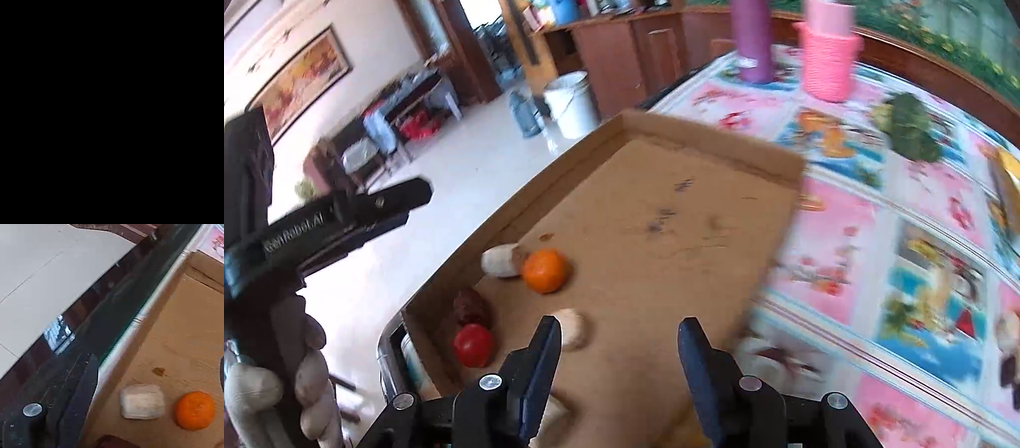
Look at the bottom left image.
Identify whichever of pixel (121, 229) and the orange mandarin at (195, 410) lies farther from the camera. pixel (121, 229)
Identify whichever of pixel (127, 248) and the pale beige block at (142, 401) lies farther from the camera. pixel (127, 248)
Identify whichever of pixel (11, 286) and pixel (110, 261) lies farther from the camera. pixel (110, 261)
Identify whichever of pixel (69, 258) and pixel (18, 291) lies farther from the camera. pixel (69, 258)
